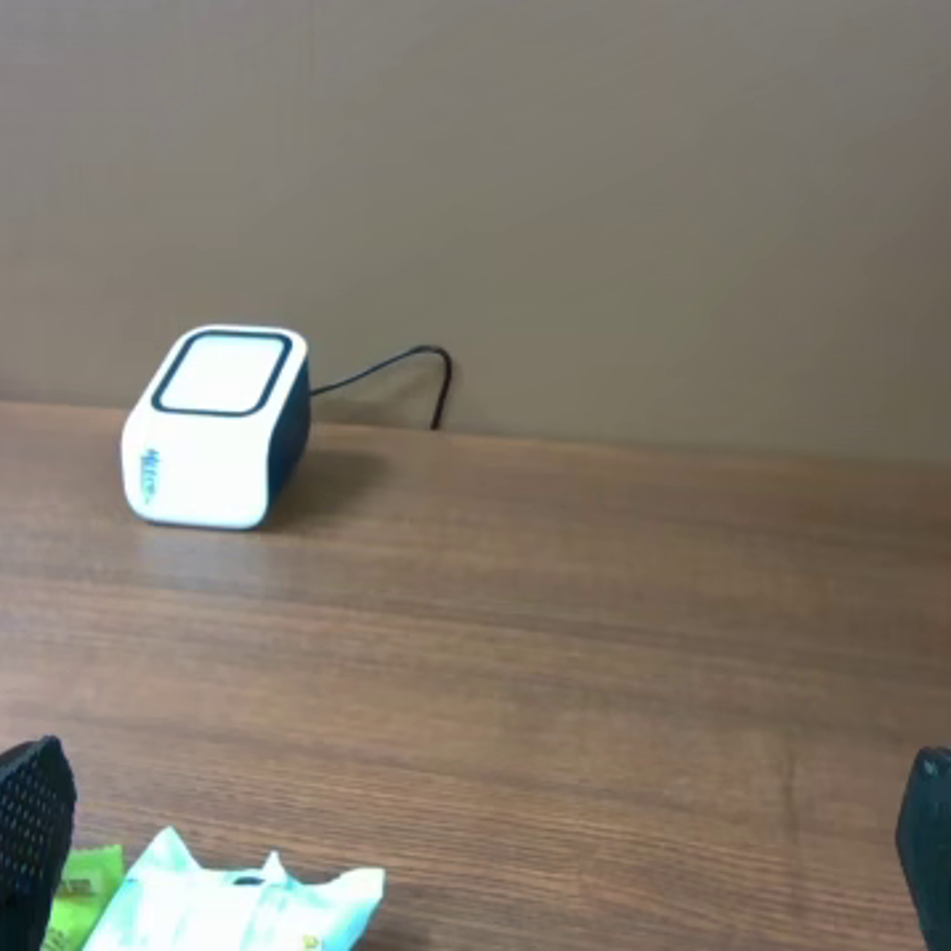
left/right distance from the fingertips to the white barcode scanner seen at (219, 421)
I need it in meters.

Lining my fingers up with the white barcode scanner seen at (219, 421) takes a sideways move of 0.155 meters to the left.

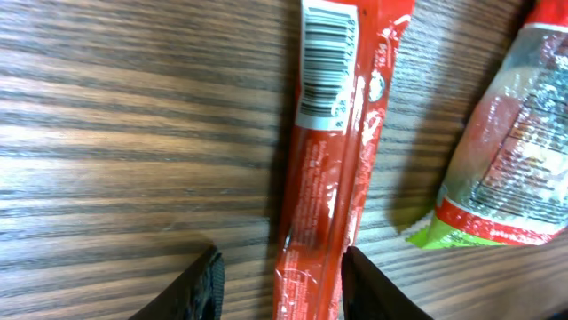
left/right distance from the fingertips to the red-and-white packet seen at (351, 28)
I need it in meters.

Lining my fingers up with the red-and-white packet seen at (351, 28) takes a sideways move of 0.018 meters to the right.

